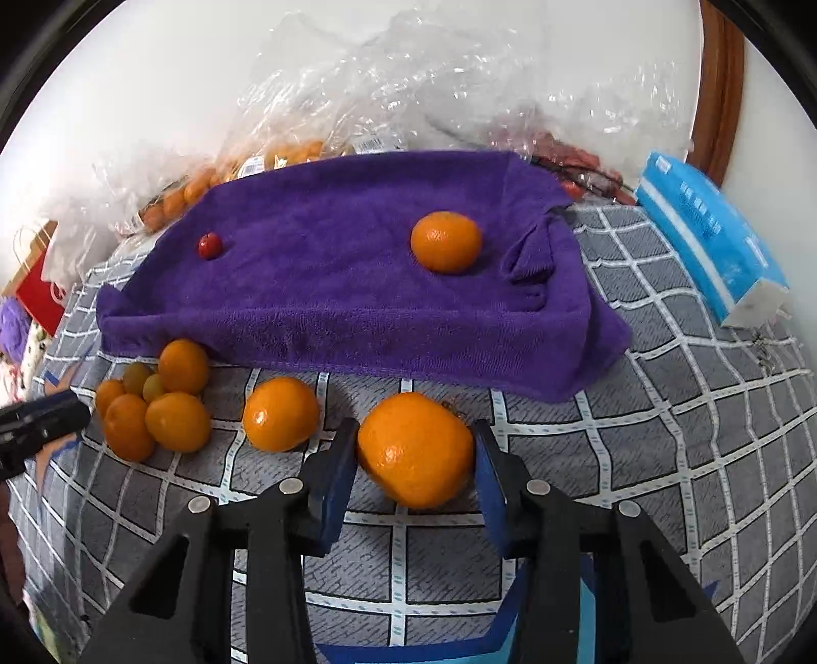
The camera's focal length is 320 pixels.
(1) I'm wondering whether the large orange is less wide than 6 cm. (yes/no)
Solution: Yes.
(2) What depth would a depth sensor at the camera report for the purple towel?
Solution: That's 18.9 cm.
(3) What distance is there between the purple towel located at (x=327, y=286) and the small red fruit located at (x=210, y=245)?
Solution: ~13.7 cm
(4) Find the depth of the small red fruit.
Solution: Looks like 22.1 cm.
